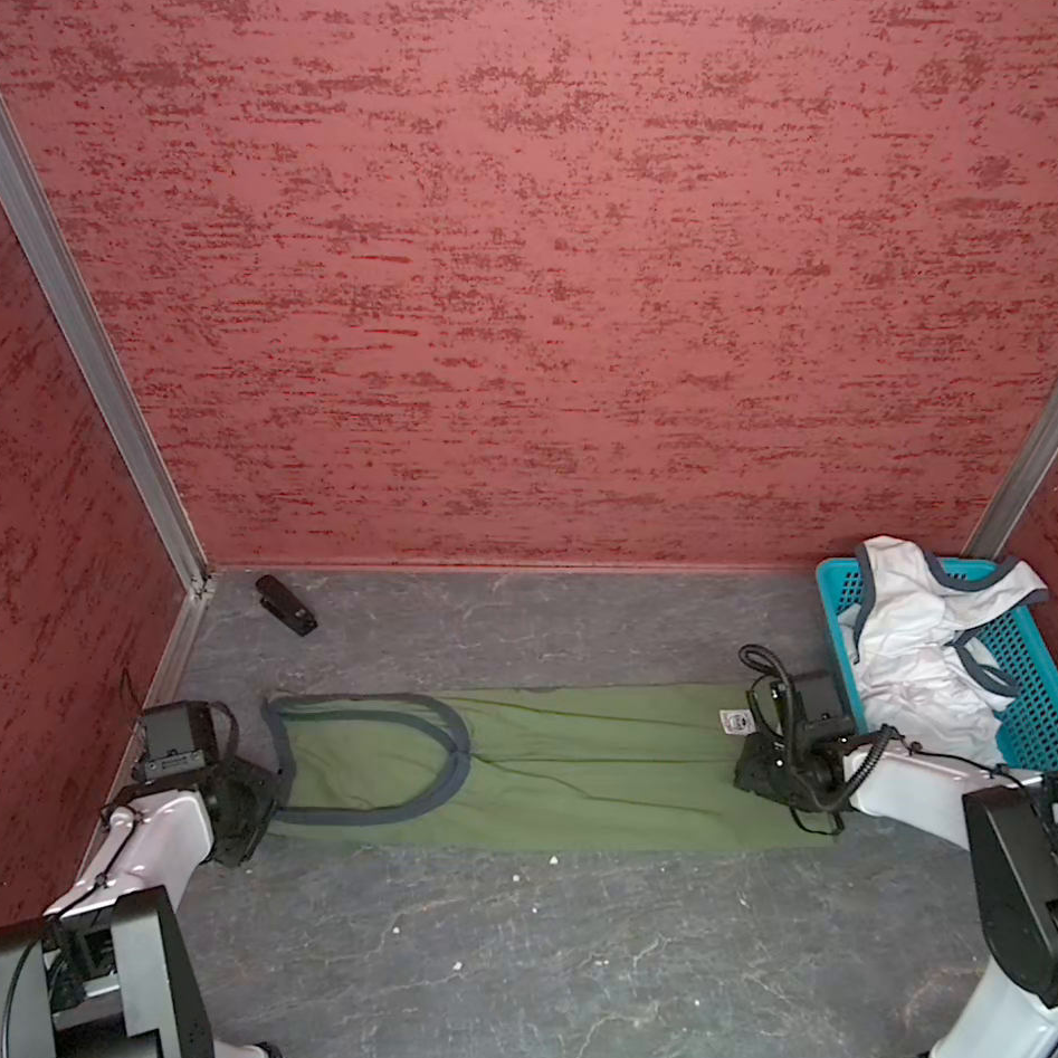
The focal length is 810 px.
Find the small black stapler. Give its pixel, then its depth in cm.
(273, 593), 117.1 cm
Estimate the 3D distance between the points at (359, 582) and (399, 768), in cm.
34.6
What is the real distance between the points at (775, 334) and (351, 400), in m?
0.53
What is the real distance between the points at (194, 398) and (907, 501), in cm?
99.4
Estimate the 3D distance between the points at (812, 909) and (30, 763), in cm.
87.7
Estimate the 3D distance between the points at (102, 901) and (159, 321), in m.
0.76
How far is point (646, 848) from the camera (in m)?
0.95
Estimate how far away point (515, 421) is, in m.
1.06
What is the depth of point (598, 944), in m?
0.88
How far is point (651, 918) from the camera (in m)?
0.90
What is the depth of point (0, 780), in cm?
82.9
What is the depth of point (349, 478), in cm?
113.8
